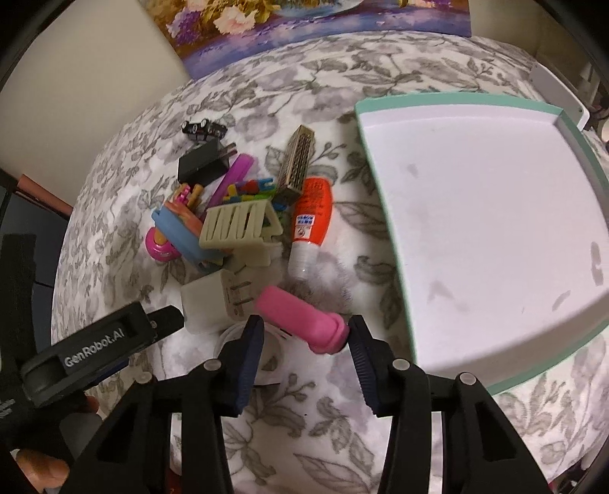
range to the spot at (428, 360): 124 mm
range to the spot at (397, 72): 198 mm
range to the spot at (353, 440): 123 mm
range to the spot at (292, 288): 167 mm
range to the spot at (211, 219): 152 mm
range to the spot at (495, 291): 119 mm
